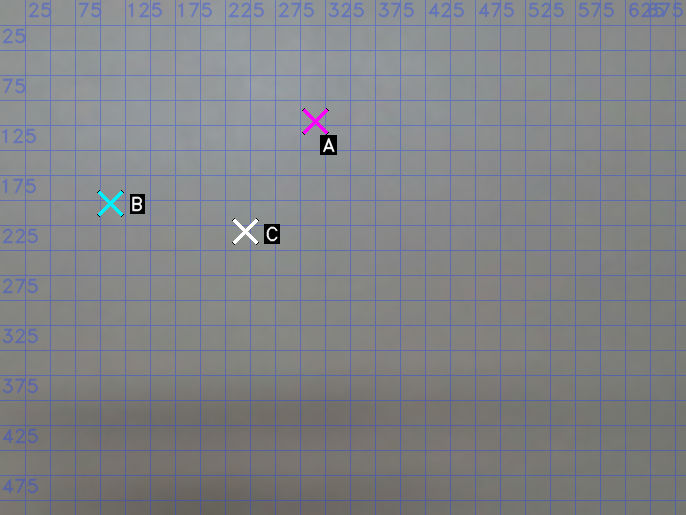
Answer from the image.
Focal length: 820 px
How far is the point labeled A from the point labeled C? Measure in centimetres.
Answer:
8.7 cm
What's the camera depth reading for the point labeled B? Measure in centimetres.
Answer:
54.3 cm
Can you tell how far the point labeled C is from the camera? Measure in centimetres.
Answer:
55.3 cm
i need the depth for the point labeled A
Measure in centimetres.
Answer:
55.4 cm
